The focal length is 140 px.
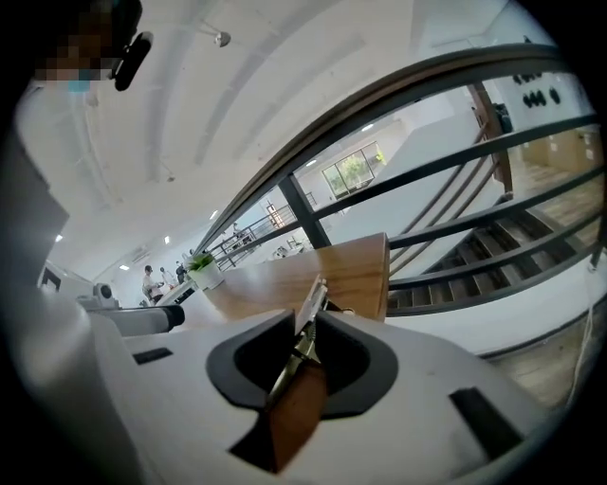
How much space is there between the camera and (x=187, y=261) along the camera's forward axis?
0.612 meters

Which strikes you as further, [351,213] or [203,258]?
[351,213]

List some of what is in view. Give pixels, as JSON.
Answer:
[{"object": "clip", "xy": [310, 310]}]

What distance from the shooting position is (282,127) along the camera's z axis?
14.695ft

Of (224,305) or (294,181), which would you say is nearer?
(224,305)

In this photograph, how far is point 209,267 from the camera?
1.896 feet

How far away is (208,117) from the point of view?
255.1 centimetres

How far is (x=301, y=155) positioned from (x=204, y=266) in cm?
60.2

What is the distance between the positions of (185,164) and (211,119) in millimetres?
1760

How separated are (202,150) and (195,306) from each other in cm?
502.9

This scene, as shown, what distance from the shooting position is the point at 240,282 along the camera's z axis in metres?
0.485

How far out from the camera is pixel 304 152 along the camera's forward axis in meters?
0.394

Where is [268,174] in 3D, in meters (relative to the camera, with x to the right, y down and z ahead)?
(-0.123, -0.233, 0.488)

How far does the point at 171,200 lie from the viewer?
407.0 cm

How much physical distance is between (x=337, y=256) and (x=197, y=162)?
5651 mm

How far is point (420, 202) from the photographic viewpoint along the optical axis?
4.766 ft

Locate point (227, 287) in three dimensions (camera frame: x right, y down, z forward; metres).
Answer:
(-0.299, 0.192, 0.512)

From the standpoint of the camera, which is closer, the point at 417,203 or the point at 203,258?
the point at 203,258
